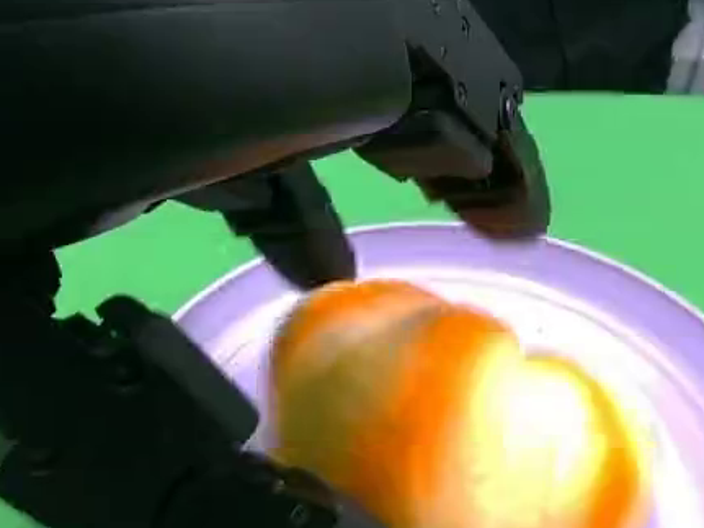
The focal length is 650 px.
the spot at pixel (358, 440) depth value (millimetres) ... 133
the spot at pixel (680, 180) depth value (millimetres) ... 364
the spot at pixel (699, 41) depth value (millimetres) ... 733
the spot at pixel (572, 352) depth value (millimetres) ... 226
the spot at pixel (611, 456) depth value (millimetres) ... 145
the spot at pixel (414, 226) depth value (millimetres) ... 261
